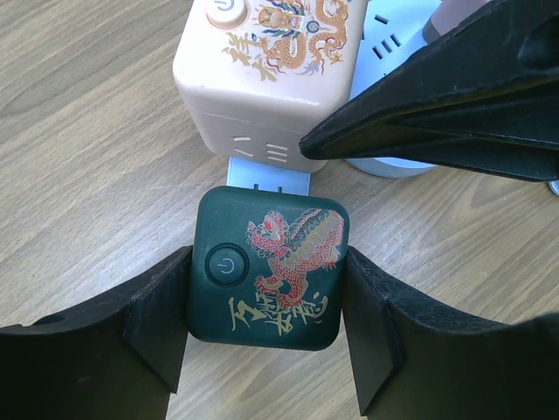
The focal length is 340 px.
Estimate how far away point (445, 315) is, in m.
0.074
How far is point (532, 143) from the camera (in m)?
0.084
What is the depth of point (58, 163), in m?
0.196
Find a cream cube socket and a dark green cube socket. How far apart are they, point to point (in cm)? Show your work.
Cream cube socket: at (262, 79), depth ≈ 10.2 cm
Dark green cube socket: at (262, 231), depth ≈ 12.2 cm
Offset across the image ≈ 4.7 cm
Depth offset = 12.2 - 10.2 = 2.0 cm
Straight-line distance = sqrt(offset across the image^2 + depth offset^2) = sqrt(4.7^2 + 2.0^2) = 5.1 cm
